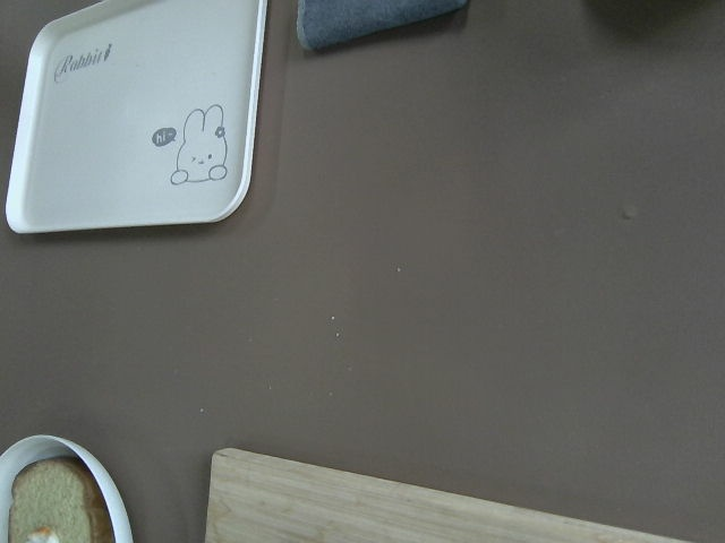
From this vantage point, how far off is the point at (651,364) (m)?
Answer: 0.253 meters
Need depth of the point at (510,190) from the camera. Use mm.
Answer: 298 millimeters
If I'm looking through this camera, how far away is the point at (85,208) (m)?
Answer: 0.478 meters
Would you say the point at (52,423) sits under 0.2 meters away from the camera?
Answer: nope
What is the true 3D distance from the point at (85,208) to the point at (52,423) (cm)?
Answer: 19.3 centimeters
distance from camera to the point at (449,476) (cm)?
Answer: 29.0 centimeters
